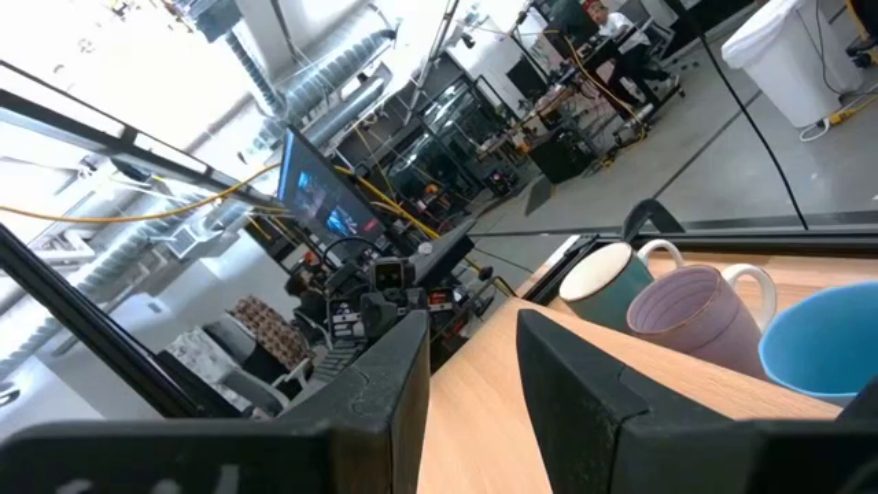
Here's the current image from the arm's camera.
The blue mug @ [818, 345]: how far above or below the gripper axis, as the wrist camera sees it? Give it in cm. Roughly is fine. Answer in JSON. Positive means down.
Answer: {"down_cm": 10}
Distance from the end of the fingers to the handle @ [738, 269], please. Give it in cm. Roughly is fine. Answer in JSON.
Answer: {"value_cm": 37}
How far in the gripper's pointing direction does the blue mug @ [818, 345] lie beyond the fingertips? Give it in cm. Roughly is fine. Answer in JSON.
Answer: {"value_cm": 15}
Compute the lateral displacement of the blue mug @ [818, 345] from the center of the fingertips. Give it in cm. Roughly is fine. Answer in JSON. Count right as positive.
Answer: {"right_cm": 24}
